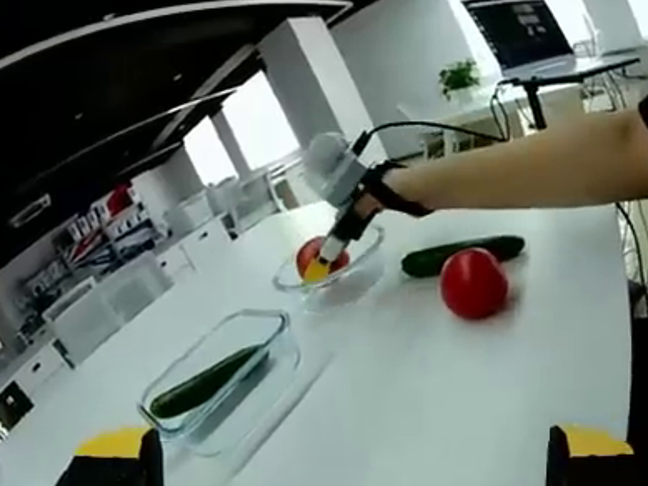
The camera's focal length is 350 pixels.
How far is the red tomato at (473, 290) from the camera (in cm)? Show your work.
Actual span ≈ 6.6 cm
Opposite edges: (473, 248), (473, 318)
Apparent span = 318 − 248 = 70 px
Distance = focal length × actual span ÷ apparent span = 350 × 6.6 ÷ 70 = 33.0 cm
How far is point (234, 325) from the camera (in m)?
0.435
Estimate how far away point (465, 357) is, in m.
0.290
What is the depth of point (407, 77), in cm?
434.8
